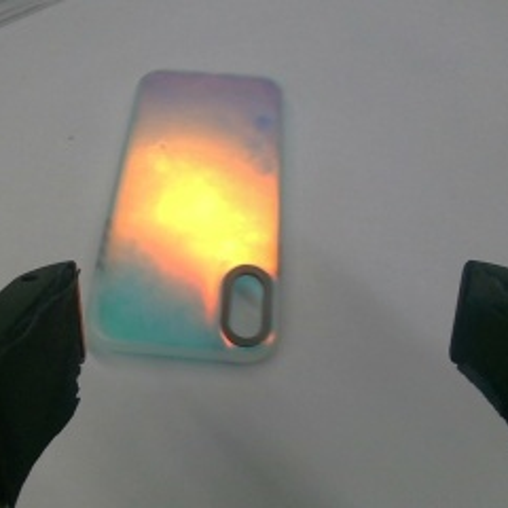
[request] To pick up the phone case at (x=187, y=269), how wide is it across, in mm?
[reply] 73 mm
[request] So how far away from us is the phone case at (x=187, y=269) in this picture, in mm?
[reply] 191 mm
